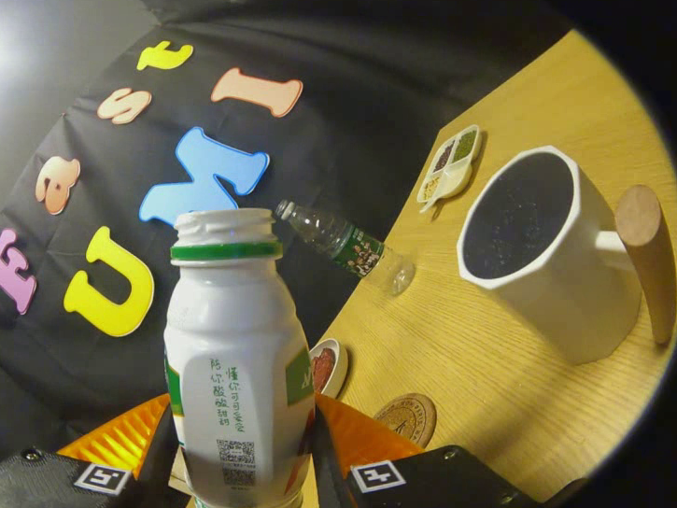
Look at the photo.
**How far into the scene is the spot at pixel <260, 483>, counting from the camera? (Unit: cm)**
I'd estimate 8.3 centimeters.

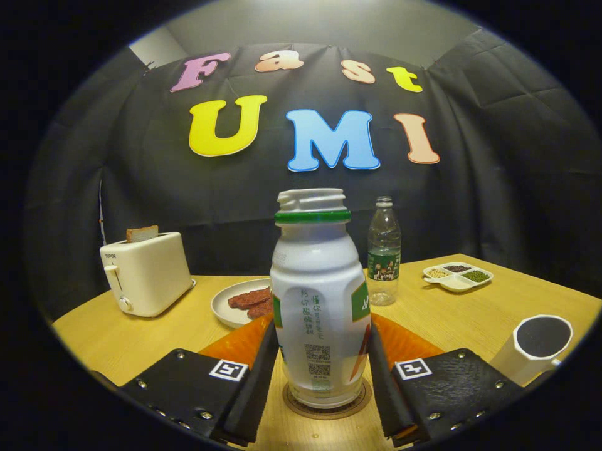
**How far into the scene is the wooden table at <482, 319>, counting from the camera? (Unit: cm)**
I'd estimate 18.1 centimeters.

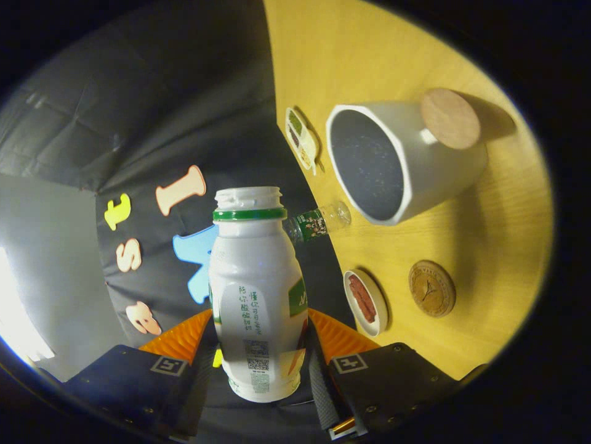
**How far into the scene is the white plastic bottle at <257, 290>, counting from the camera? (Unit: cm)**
I'd estimate 8.6 centimeters.

